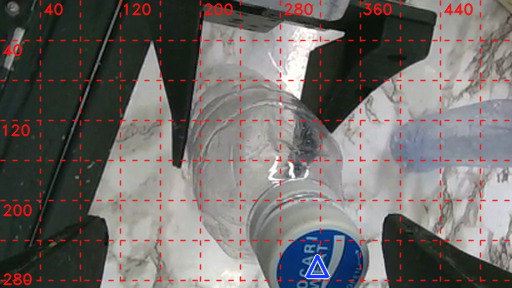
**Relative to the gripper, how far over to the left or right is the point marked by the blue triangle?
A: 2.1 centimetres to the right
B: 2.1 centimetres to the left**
A

